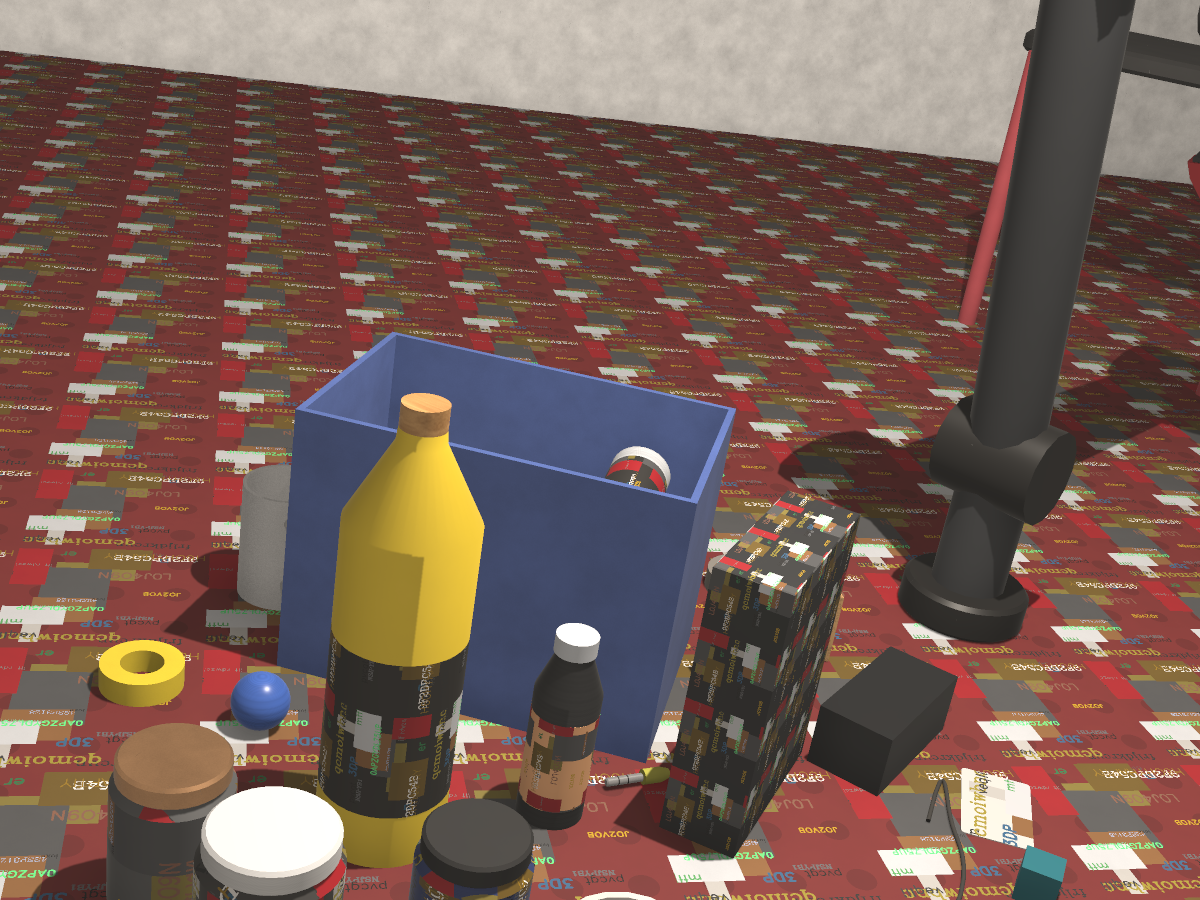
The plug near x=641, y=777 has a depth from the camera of one thousand fifty-one millimetres.
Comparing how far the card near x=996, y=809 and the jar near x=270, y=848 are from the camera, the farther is the card.
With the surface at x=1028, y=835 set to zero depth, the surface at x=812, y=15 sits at two thousand four hundred twenty-five millimetres.
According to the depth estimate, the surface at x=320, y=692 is one thousand one hundred one millimetres from the camera.
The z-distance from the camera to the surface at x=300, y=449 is one thousand fifty millimetres.
